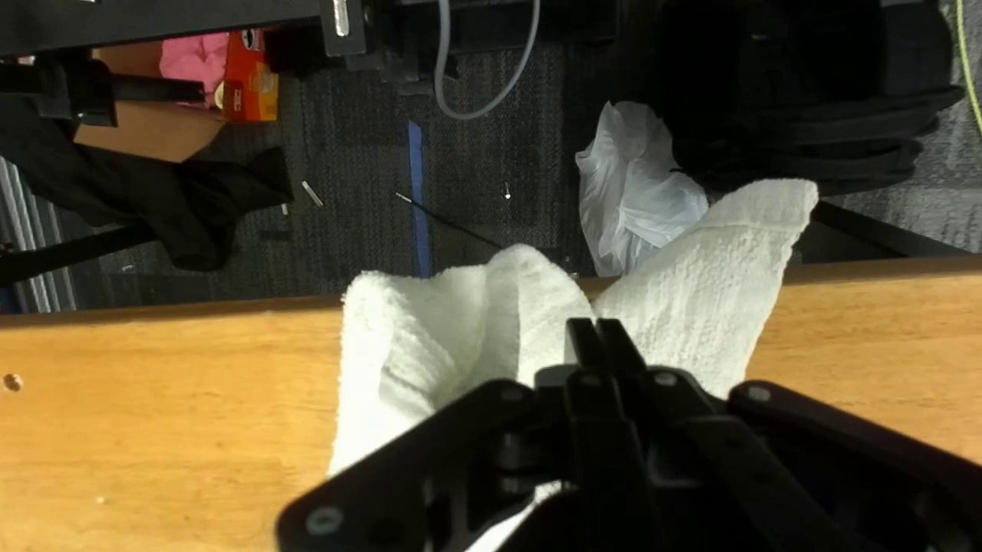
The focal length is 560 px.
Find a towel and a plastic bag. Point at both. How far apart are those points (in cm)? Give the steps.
Towel: pixel (483, 330), depth ≈ 19.0 cm
Plastic bag: pixel (636, 183), depth ≈ 98.1 cm
Offset across the image ≈ 31.3 cm
Depth offset = 98.1 − 19.0 = 79.1 cm
Distance = √(offset across the image² + depth offset²) = √(31.3² + 79.1²) = 85.1 cm
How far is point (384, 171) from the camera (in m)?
1.19
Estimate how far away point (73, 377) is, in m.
0.25
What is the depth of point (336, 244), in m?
1.26
